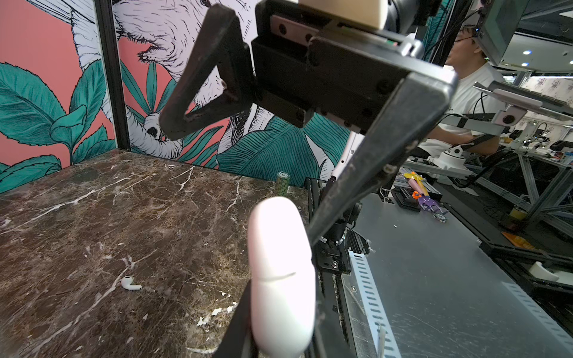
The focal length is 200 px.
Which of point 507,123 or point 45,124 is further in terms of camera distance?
point 507,123

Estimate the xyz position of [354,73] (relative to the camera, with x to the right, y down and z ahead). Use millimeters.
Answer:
(37, -47, 102)

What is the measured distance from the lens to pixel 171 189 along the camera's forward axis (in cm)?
57.4

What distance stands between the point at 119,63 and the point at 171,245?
65.4 centimetres

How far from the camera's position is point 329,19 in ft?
0.37

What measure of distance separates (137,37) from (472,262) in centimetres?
116.9

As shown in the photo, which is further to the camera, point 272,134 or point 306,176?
point 306,176

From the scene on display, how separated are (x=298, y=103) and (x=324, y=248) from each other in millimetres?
387

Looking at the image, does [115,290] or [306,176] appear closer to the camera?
[115,290]

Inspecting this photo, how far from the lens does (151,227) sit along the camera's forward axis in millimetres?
441

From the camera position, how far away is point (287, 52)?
132 mm

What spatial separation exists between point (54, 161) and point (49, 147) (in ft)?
0.13

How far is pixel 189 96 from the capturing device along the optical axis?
0.384ft

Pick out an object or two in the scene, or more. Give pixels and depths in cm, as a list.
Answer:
- white round charging case [280, 272]: 5.8 cm
- marble table [92, 217]: 43.6 cm

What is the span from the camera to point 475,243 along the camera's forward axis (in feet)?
1.98

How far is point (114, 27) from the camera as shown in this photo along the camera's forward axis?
65.1 cm

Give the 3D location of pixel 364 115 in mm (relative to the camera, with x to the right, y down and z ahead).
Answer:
(53, -34, 125)

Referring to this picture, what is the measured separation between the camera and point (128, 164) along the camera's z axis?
647mm
